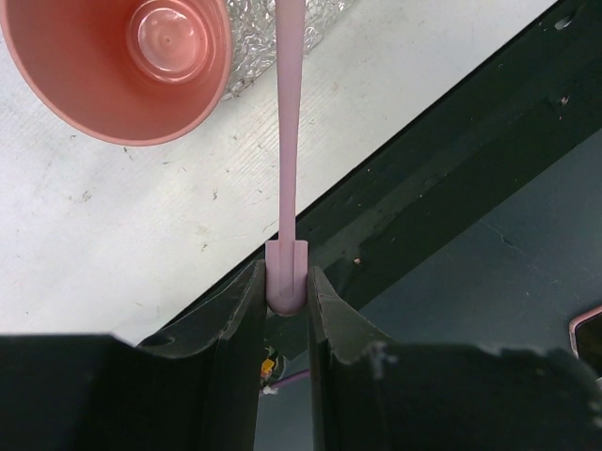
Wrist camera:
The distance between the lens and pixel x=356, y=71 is 29.8 cm.
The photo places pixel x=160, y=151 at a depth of 30.0 cm.
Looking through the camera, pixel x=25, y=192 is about 29.5 cm away.
